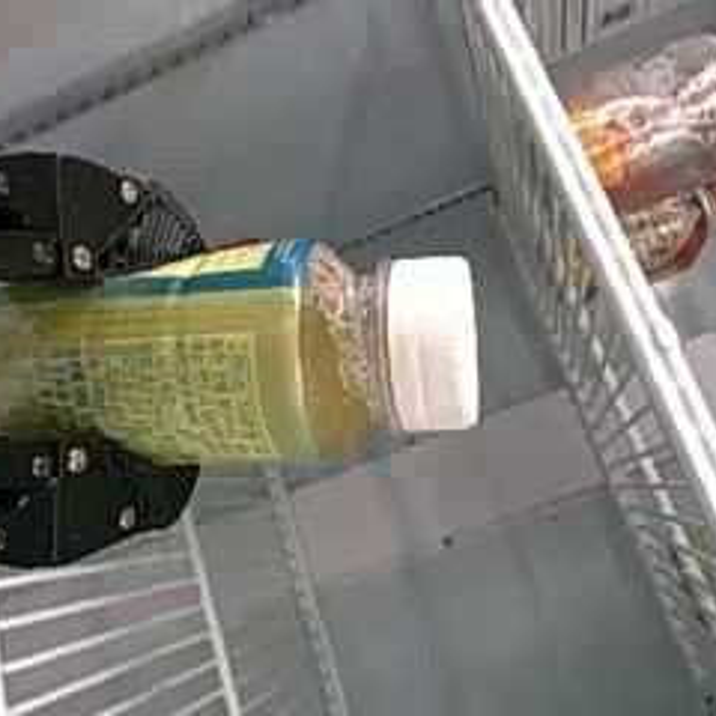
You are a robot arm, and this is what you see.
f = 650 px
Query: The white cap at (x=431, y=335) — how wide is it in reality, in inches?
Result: 0.7
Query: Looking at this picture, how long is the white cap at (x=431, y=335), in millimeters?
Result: 39
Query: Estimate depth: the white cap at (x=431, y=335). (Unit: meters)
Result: 0.139
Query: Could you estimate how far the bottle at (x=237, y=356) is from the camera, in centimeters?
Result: 13.8
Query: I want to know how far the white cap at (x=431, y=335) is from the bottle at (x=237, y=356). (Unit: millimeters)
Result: 41
